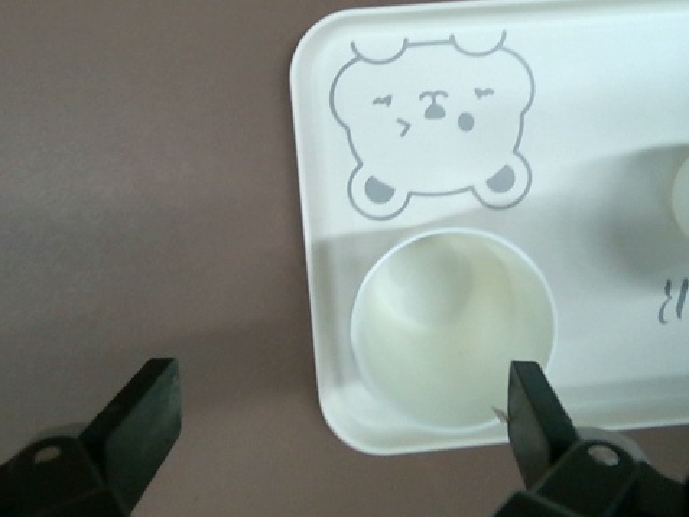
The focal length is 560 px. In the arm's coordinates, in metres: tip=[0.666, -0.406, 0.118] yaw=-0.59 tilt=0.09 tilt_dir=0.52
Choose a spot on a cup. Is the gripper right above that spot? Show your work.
Cup: at (455, 303)
Spot straight below the gripper: (350, 299)
Error right in the picture ≈ 0.054 m
Error up in the picture ≈ -0.003 m
Picture right, in the arm's axes = (cos(yaw), sin(yaw)) = (cos(-0.59), sin(-0.59)) = (0.831, -0.556)
Picture up, in the arm's axes = (-sin(yaw), cos(yaw)) = (0.556, 0.831)
Move = error right · picture right + error up · picture up = 0.054 · (0.831, -0.556) + (-0.003) · (0.556, 0.831) = (0.043, -0.033) m
Goal = tip + move = (0.666, -0.406) + (0.043, -0.033) = (0.709, -0.439) m
Distance to move = √(0.043² + (-0.033)²) = 0.054 m
Lined up (within 0.02 m)? 0.054 ≥ 0.02, so no
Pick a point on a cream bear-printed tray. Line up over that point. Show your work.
Cream bear-printed tray: at (536, 122)
Spot straight below the gripper: (350, 299)
Error right in the picture ≈ 0.097 m
Error up in the picture ≈ 0.089 m
Picture right, in the arm's axes = (cos(yaw), sin(yaw)) = (cos(-0.59), sin(-0.59)) = (0.831, -0.556)
Picture up, in the arm's axes = (-sin(yaw), cos(yaw)) = (0.556, 0.831)
Move = error right · picture right + error up · picture up = 0.097 · (0.831, -0.556) + 0.089 · (0.556, 0.831) = (0.130, 0.020) m
Goal = tip + move = (0.666, -0.406) + (0.130, 0.020) = (0.796, -0.386) m
Distance to move = √(0.130² + 0.020²) = 0.132 m
Already lined up (within 0.02 m)? 0.132 ≥ 0.02, so no
